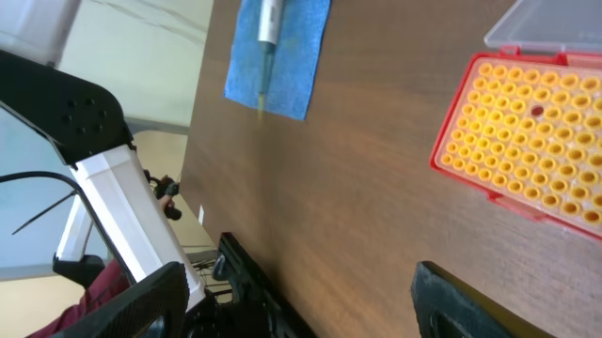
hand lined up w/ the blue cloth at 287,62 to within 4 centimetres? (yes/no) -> Yes
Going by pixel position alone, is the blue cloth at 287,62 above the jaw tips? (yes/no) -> Yes.
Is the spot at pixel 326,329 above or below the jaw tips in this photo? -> In the photo, the spot at pixel 326,329 is below the jaw tips.
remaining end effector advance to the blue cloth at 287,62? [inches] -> About 16.9 inches, forward only.
